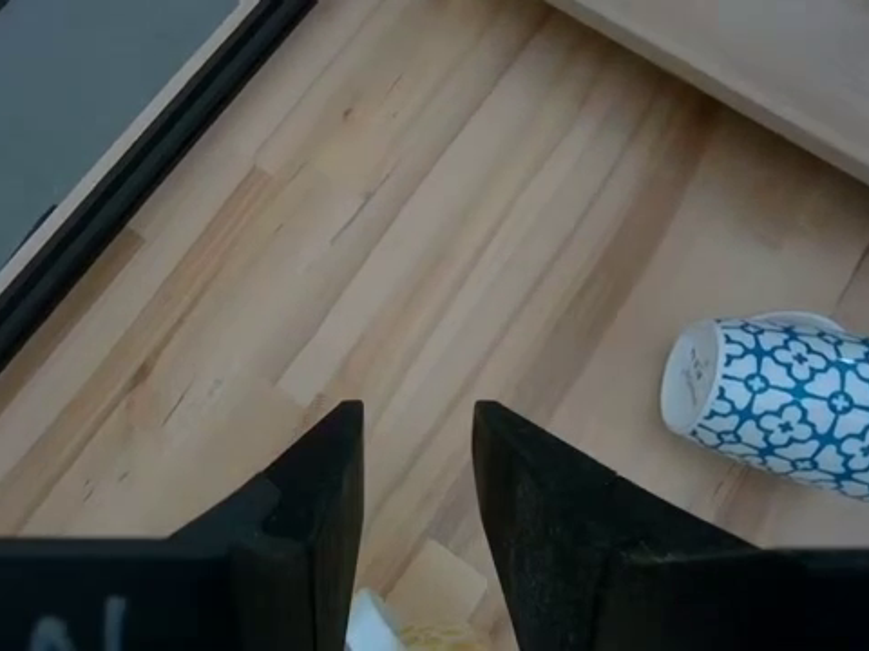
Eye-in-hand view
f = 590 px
> Suppose the light blue mug stays put and the gripper edges left from the camera's view. Does the gap between them shrink?
(1) yes (2) no
2
> With the gripper at the image centre, which of its sides is less likely to bump the light blue mug, left or right?
(1) right (2) left
2
